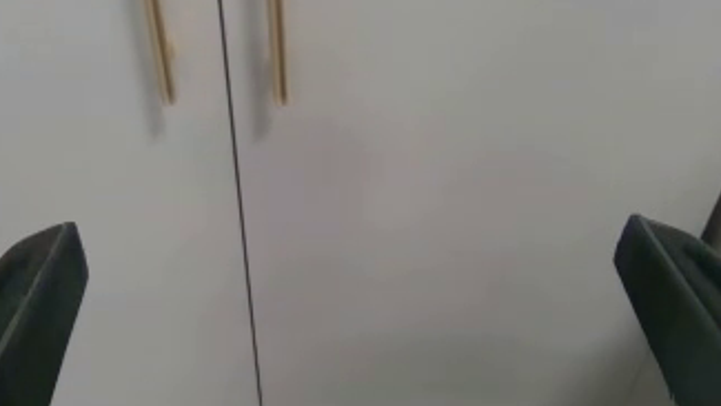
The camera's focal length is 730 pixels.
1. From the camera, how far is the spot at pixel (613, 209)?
625 mm
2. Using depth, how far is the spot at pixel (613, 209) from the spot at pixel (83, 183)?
438 mm
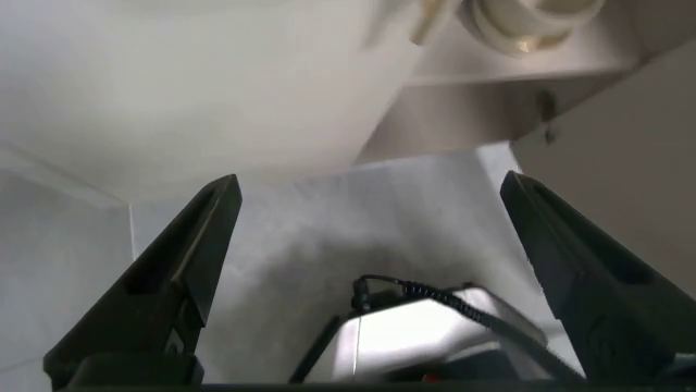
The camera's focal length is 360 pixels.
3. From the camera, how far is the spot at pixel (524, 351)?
552 mm
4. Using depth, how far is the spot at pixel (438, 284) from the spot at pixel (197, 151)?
597 mm
